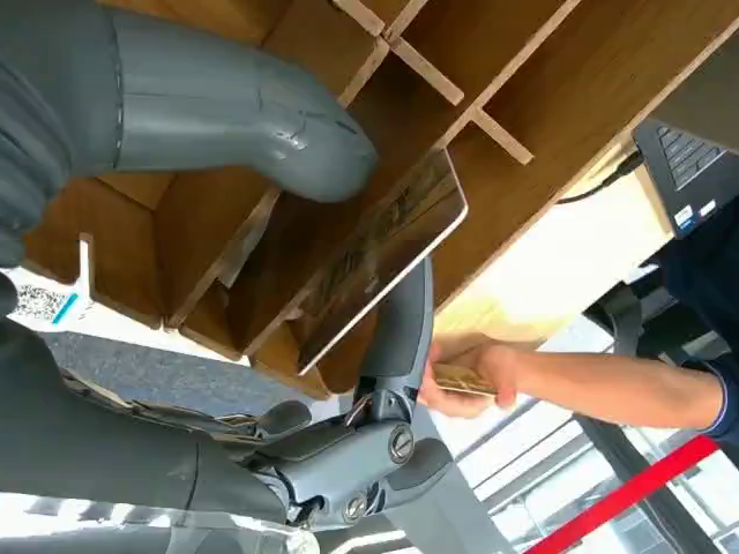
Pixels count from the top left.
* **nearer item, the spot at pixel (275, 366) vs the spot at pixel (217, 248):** the spot at pixel (217, 248)
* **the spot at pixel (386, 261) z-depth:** 11 centimetres
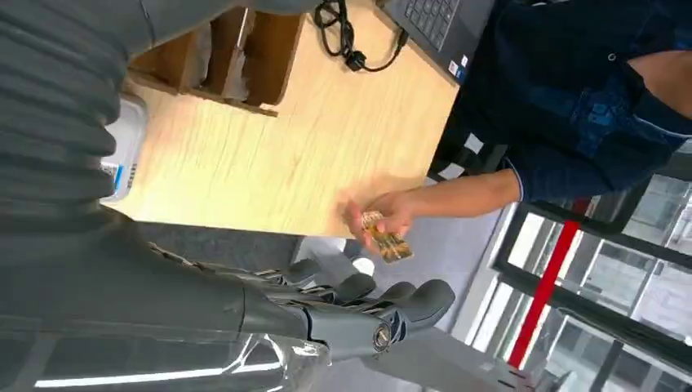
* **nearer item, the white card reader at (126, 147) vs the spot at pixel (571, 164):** the white card reader at (126, 147)
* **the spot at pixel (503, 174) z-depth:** 58 centimetres
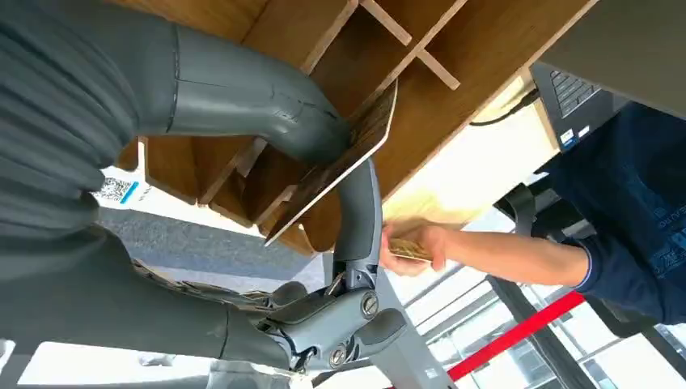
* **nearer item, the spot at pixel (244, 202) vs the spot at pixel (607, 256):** the spot at pixel (244, 202)
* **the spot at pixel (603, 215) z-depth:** 55 centimetres
